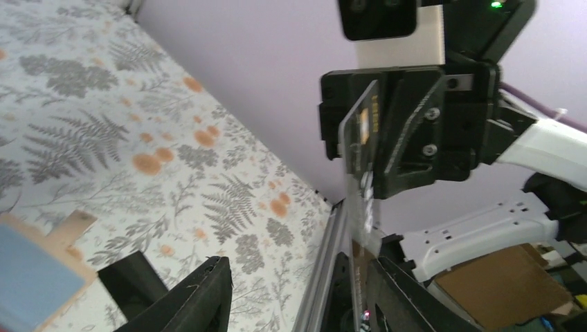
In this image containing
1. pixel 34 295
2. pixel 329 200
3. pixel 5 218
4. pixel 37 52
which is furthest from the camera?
pixel 329 200

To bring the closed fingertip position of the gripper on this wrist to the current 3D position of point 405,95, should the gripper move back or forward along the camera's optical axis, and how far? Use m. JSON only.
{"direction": "forward", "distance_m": 0.054}

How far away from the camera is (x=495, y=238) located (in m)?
0.408

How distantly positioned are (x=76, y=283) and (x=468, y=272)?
849 millimetres

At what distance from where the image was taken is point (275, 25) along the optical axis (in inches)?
26.61

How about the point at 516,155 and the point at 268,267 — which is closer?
the point at 516,155

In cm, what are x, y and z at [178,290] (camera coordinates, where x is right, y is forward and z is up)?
(-2.8, 7.1, -3.0)

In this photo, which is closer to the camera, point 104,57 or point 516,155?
point 516,155

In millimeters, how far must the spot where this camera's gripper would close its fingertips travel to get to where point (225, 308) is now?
27

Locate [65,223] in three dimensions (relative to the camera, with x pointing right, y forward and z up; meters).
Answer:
(-0.247, 0.318, -0.062)

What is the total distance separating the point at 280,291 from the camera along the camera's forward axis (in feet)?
1.491

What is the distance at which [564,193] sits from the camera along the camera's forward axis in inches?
15.30

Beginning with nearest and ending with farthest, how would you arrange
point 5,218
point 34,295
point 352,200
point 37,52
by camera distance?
point 352,200 → point 34,295 → point 5,218 → point 37,52

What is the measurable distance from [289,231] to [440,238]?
0.258 m

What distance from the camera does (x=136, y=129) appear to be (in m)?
0.474

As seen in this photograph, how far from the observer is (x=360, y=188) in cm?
10.7

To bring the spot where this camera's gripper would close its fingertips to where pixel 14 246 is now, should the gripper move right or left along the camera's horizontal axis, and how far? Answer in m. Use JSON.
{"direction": "left", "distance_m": 0.263}

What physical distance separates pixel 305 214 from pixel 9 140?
479 millimetres

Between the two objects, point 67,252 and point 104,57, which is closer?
point 67,252

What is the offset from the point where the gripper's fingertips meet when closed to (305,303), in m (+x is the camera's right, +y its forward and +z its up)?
(0.015, 0.377, -0.185)

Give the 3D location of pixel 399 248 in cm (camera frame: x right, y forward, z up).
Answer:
(15.8, 45.3, -12.7)

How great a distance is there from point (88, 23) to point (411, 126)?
26.39 inches

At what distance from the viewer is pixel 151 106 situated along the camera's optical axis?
533 mm

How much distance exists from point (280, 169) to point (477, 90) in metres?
0.539

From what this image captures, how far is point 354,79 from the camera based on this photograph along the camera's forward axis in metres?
0.174

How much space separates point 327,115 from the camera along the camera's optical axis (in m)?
0.200

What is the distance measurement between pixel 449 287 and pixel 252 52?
80.7 centimetres
